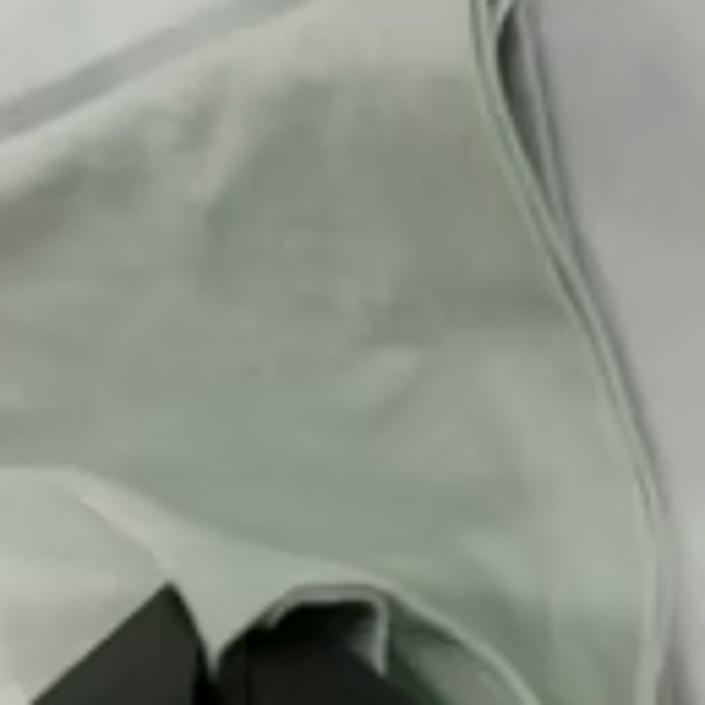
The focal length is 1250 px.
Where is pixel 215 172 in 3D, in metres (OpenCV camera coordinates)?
(-0.024, -0.032, 0.222)

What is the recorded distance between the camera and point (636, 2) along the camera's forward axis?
190 mm

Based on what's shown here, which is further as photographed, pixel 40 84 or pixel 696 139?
pixel 40 84

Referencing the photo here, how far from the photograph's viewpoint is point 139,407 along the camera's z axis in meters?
0.247

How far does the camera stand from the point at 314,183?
21.5cm

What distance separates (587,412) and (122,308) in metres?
0.090

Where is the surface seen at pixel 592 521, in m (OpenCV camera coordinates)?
(0.040, 0.028, 0.214)

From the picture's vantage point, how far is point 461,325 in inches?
8.46

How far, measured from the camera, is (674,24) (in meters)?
0.189

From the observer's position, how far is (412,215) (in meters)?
0.210

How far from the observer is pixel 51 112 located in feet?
0.877

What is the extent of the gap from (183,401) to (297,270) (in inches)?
1.53

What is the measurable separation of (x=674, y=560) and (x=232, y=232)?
9.3cm

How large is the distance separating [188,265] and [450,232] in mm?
52

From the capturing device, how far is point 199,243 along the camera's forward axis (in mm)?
229

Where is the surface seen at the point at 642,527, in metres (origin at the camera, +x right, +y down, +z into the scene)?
(0.047, 0.028, 0.211)

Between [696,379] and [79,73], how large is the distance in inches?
5.51

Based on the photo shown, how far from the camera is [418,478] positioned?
0.224m

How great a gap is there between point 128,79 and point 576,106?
97mm
